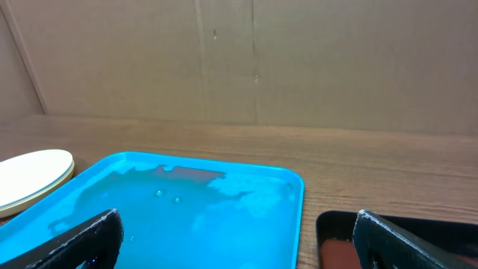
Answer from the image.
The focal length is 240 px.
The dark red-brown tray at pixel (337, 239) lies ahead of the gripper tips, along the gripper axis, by 15 centimeters.
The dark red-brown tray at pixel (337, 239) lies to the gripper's right.
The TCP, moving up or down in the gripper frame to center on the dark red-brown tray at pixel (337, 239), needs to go 17 centimeters down.
